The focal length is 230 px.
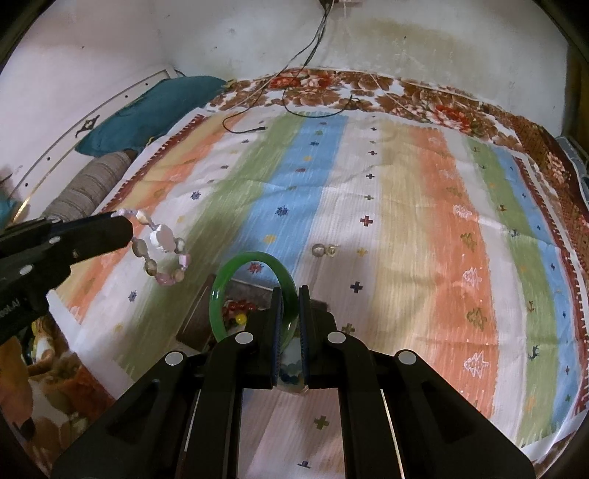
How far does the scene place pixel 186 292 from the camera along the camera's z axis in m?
0.296

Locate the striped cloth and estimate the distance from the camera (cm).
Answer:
[423, 206], 35.2 cm

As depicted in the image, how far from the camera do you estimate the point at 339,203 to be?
37.6 centimetres

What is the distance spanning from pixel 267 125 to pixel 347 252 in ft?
1.588

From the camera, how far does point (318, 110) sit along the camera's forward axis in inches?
25.49

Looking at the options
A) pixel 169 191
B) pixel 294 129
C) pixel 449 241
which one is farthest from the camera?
pixel 294 129

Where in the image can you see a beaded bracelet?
(162, 246)

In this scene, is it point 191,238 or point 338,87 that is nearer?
point 191,238

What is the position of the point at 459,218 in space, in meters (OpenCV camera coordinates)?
(0.300, -0.041, 0.329)

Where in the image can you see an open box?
(200, 313)

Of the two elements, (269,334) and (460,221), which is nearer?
(269,334)

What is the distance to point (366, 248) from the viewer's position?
31.7cm

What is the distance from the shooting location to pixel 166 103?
0.680 m

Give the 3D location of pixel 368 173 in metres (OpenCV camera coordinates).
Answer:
(0.146, -0.132, 0.415)

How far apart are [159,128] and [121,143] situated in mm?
155

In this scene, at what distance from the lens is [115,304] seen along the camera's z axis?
285mm

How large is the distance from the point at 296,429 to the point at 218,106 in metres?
1.024

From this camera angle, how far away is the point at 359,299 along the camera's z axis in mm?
272

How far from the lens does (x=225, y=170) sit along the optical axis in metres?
0.482

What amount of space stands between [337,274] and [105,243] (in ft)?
0.874

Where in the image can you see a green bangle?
[235,265]
